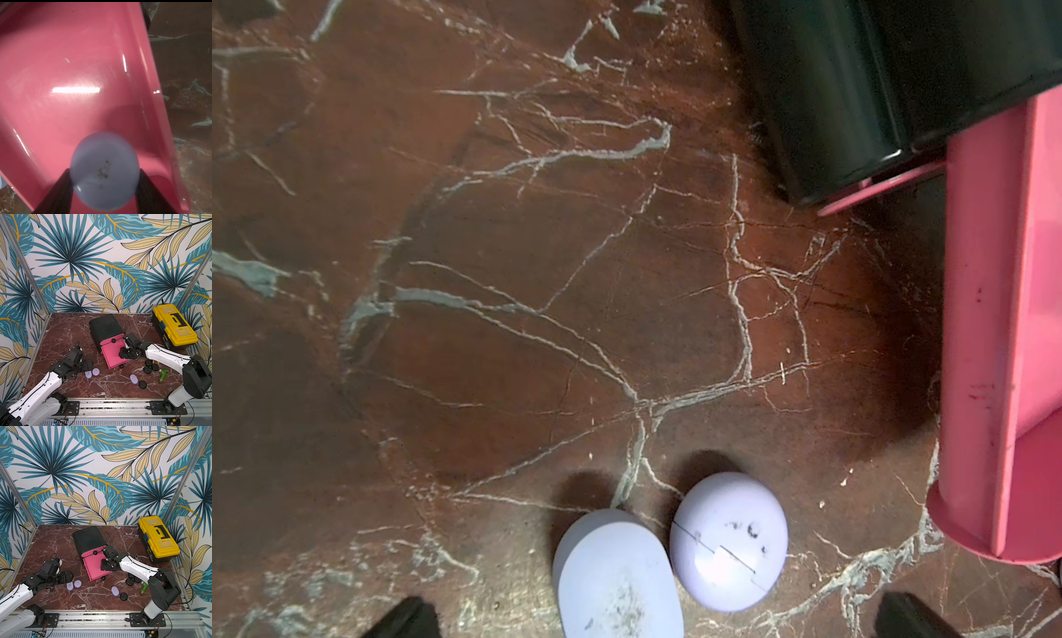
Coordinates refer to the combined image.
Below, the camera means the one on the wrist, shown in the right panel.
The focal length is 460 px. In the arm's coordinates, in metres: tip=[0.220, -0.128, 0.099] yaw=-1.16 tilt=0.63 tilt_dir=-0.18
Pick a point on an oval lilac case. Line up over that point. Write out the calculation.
Oval lilac case: at (619, 613)
Going straight down, the gripper lands at: (570, 502)
Offset right in the picture ≈ 0.010 m
Offset up in the picture ≈ -0.029 m
Picture right, in the arm's axes = (cos(yaw), sin(yaw)) = (cos(-1.16), sin(-1.16)) = (0.399, -0.917)
Picture up, in the arm's axes = (-sin(yaw), cos(yaw)) = (0.917, 0.399)
Move = offset right * picture right + offset up * picture up = 0.010 * (0.399, -0.917) + (-0.029) * (0.917, 0.399) = (-0.023, -0.021) m
Goal = tip + move = (0.220, -0.128) + (-0.023, -0.021) = (0.197, -0.149) m
Distance to move = sqrt((-0.023)^2 + (-0.021)^2) = 0.031 m
Lined up to begin with (within 0.02 m)? 0.031 >= 0.02, so no
